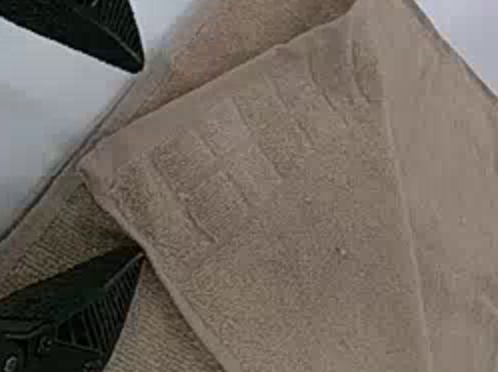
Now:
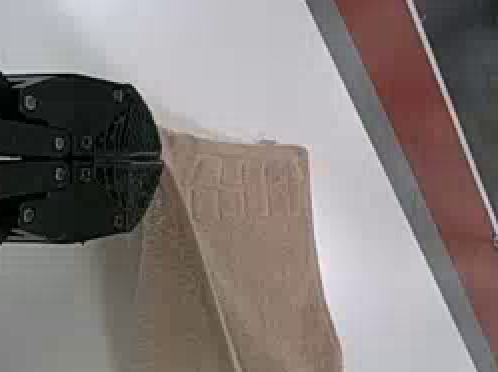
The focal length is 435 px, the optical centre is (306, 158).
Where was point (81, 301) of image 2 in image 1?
[152, 41]
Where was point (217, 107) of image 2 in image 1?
out of view
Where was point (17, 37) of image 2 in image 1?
out of view
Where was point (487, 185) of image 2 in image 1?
out of view
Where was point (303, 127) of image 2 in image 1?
out of view
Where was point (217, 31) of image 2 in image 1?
out of view
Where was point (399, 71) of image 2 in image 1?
out of view
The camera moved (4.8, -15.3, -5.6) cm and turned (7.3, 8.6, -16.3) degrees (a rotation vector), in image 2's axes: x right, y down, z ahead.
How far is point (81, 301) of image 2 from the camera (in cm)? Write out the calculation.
In image 1: (152, 41)
Lens distortion: small
Corrected for the turn = (152, 41) rotated by (-7.3, -8.6, 16.3) degrees = (115, 44)
Disparity in y = 44 - 301 = -257 px
Pixels from centre = 44 - 158 = -114 px
Depth = (focal length · move down - pixels from centre · move ahead) / disparity = (435 · (-15.3) - (-114) · (-5.6)) / (-257) = (-6655.5 - 638.4) / (-257) = -7293.9 / (-257) = 28.4 cm
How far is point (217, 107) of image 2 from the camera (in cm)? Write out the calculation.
In image 1: out of view, so can't triangulate
Depth ≈ 39.1 cm
